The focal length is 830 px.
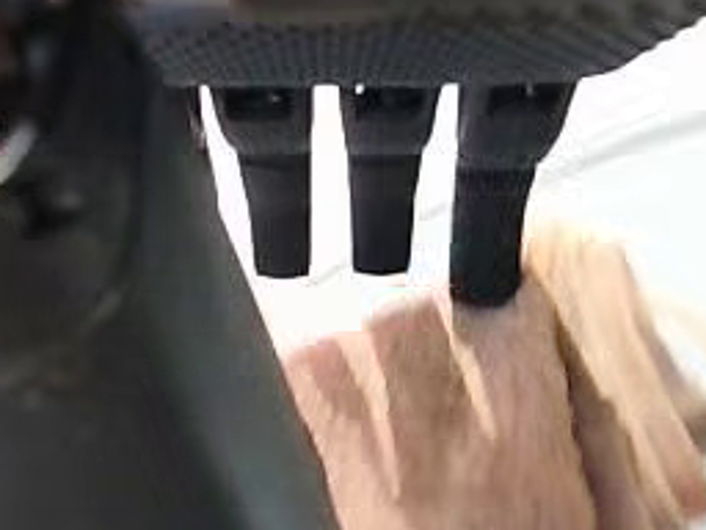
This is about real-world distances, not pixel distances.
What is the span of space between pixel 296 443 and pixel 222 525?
0.013 meters

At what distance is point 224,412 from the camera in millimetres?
69

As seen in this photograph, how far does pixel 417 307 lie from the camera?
0.467 feet

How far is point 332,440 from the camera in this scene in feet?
0.456

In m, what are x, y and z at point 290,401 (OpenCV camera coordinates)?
(-0.006, 0.013, 0.080)

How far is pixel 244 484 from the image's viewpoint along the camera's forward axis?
0.233 feet

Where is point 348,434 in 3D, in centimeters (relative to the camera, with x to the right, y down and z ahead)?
(-0.1, 2.9, 14.0)

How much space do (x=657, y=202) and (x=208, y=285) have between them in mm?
224

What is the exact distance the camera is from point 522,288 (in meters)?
0.145

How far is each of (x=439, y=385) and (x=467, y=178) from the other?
36 mm

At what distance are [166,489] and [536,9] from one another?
4.6 centimetres

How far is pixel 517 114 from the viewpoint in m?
0.114

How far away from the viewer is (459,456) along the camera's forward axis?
0.470ft

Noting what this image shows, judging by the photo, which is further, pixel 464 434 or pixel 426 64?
pixel 464 434

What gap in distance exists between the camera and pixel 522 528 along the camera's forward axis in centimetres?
14.5

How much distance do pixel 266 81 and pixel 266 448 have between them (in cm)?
3.3

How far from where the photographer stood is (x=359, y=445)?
0.459 ft

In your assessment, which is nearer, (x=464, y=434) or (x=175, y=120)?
(x=175, y=120)

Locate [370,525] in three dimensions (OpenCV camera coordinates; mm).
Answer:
(3, 45, 142)
